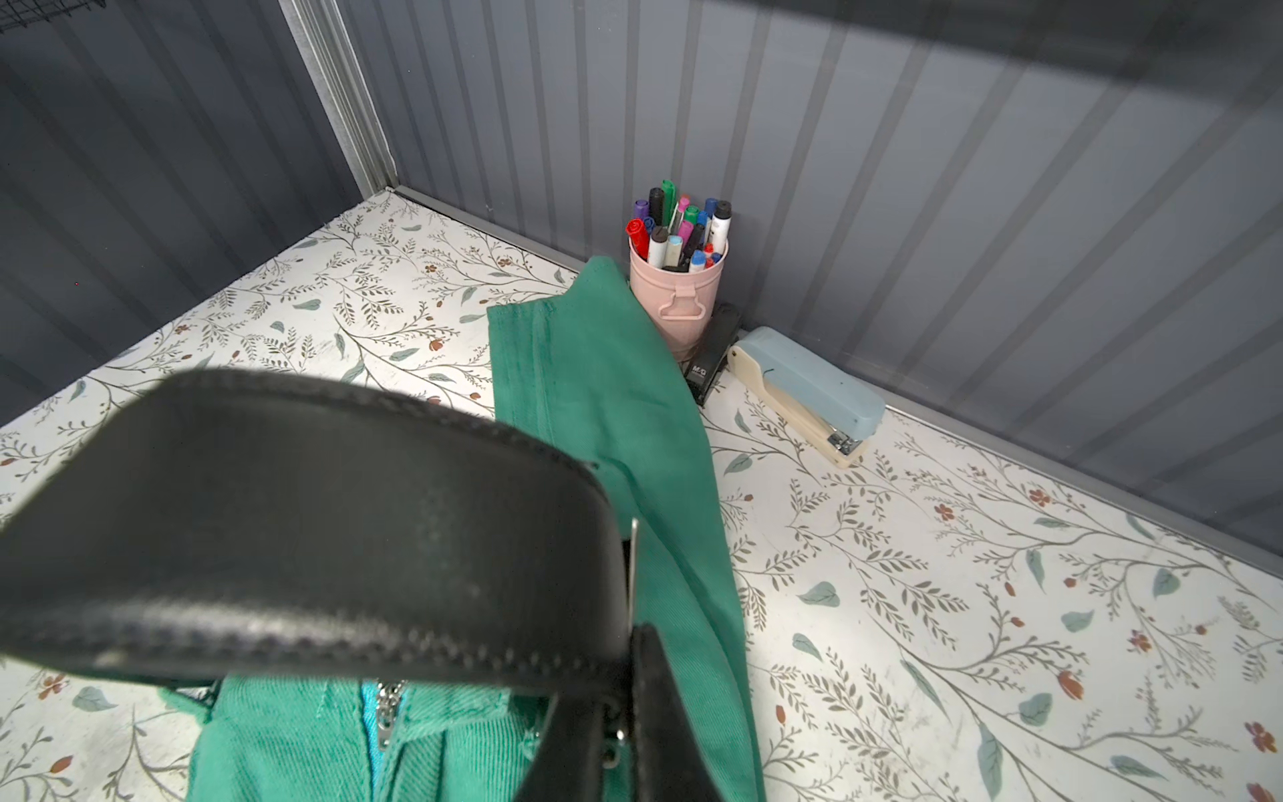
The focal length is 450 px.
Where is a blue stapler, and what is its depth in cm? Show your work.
Position in the image: (822, 399)
Edge pixels: (747, 334), (867, 438)
Size in pixels = sqrt((867 - 747)^2 + (438 - 334)^2) = 159 px
Physical size: about 13.9 cm
Depth = focal length * physical size / size in pixels = 450 * 13.9 / 159 = 39.3 cm
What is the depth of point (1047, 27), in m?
0.27
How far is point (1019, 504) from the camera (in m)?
0.40
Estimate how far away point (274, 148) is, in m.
0.58
